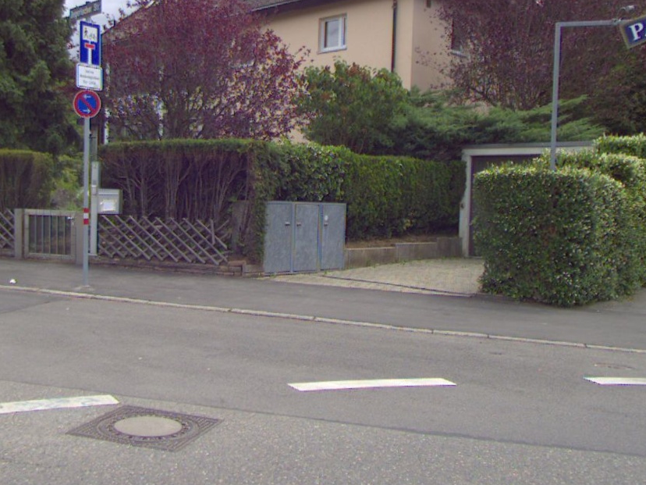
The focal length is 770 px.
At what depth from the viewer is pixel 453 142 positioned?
18.1 metres

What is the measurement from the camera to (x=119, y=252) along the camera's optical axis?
13.5m

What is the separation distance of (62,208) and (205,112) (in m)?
4.47

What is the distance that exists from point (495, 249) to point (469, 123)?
6446mm

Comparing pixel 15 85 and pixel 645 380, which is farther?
pixel 15 85

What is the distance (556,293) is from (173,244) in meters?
6.19

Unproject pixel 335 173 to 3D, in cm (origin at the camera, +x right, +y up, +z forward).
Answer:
(21, 128, 1499)

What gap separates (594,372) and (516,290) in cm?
443

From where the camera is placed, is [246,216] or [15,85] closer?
[246,216]

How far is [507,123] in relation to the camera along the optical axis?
17.4m

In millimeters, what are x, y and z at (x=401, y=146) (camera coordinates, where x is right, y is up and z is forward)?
(1675, 2056, 17463)

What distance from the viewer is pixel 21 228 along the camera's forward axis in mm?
13936

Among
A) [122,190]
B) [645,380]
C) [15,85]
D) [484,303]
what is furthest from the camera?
[15,85]

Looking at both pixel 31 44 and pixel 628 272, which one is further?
pixel 31 44

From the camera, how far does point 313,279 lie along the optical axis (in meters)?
12.6

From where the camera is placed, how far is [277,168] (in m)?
13.9

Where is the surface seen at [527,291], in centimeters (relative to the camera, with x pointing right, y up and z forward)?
(298, -69, 1209)

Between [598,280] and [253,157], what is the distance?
5812mm

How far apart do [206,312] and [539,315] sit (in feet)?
14.8

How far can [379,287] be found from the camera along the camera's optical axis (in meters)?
12.2

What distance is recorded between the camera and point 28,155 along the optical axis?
46.0ft

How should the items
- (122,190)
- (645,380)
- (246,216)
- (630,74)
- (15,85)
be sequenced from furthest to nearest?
(630,74), (15,85), (122,190), (246,216), (645,380)

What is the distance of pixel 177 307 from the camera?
10.3 m
